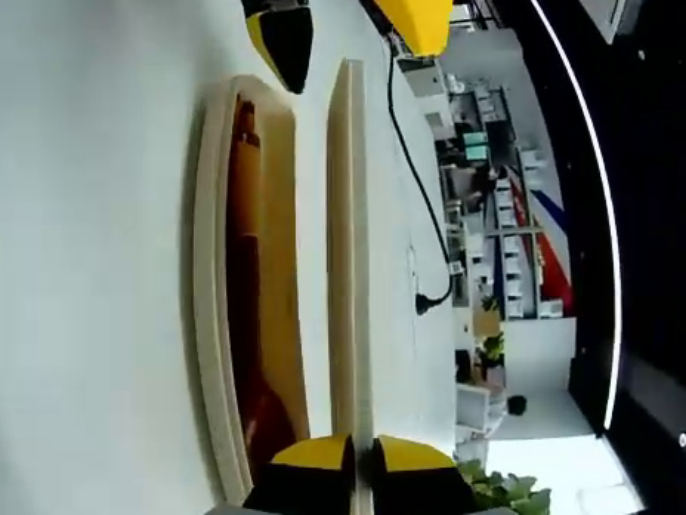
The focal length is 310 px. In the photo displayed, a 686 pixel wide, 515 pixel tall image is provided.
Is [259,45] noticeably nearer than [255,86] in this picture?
Yes

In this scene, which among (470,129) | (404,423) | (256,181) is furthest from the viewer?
(470,129)

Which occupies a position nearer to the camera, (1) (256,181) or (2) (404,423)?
(1) (256,181)

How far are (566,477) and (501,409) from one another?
4.719ft

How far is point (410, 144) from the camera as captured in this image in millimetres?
608

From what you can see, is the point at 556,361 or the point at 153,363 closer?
the point at 153,363

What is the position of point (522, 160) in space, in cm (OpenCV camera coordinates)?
(284.7, -166.0, 428.0)

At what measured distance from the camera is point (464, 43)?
14.029 feet

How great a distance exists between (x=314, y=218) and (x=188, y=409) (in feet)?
0.509

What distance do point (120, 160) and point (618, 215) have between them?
4110 millimetres

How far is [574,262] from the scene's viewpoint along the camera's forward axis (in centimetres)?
393.7

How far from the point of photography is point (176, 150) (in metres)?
0.119

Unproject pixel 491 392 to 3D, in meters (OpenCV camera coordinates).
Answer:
(1.239, 1.112, 2.209)

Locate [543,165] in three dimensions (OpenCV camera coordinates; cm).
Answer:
(319.1, -161.3, 415.8)

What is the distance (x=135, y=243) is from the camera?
9.9cm

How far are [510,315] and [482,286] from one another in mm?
2029

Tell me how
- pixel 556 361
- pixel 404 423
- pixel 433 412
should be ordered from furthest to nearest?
pixel 556 361 > pixel 433 412 > pixel 404 423

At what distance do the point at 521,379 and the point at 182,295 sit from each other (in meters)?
5.345

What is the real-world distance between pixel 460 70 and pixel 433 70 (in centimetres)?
219.1

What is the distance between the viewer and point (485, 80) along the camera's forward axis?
428.3cm

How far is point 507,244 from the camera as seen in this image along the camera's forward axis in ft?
14.349

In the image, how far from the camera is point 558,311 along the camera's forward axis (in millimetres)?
4032

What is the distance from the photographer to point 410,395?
0.421 m
